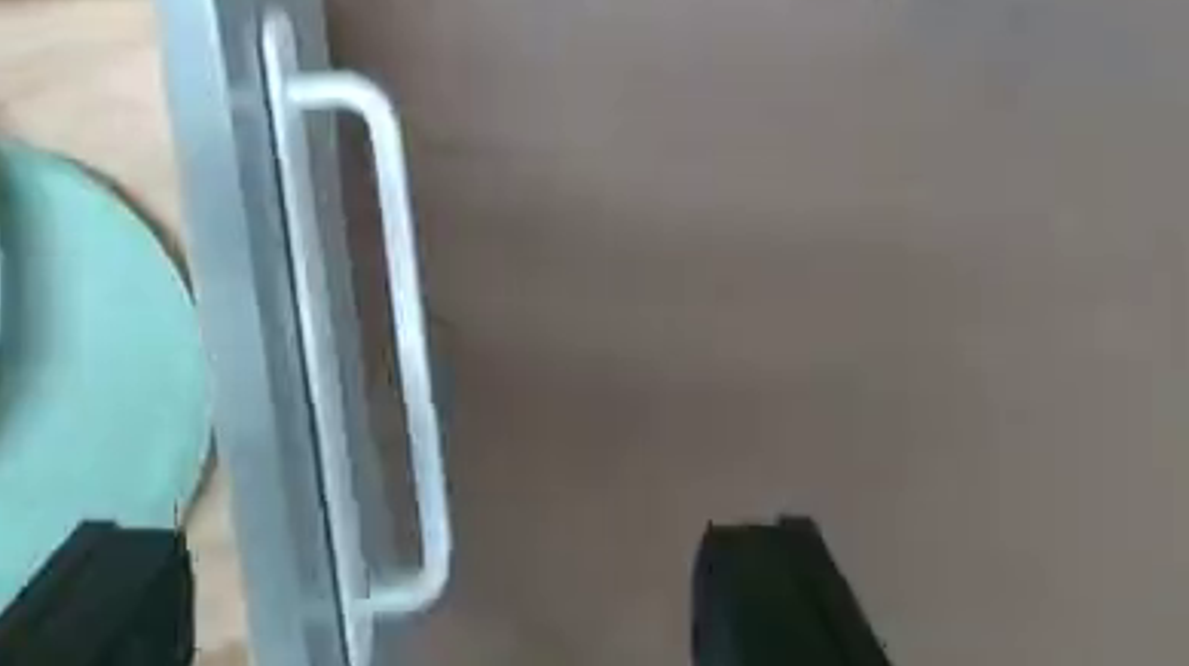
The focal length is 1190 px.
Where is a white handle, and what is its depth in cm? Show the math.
Position in the image: (294, 96)
Endpoints: (328, 70), (403, 615)
Size in the image = sqrt((403 - 328)^2 + (615 - 70)^2) = 550 px
Physical size: about 16.7 cm
Depth = focal length * physical size / size in the image = 1190 * 16.7 / 550 = 36.1 cm
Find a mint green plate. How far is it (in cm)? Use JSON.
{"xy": [93, 426], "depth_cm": 45.3}
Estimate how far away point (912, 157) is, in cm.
59.7
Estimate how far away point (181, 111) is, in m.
0.302
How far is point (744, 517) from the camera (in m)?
0.627
